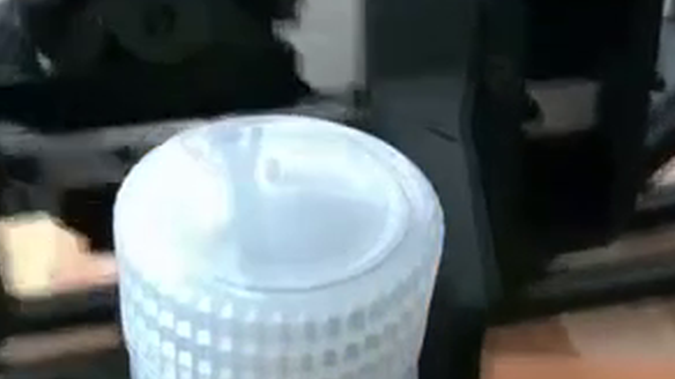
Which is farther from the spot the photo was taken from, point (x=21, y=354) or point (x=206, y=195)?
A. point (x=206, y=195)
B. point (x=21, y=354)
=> B.
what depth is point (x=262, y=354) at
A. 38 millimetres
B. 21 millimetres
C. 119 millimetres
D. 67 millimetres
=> D.
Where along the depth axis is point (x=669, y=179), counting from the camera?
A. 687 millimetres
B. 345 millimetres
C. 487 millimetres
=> C.
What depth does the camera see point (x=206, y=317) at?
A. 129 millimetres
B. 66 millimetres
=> B.
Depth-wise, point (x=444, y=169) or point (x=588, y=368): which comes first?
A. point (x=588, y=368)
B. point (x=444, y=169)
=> B.
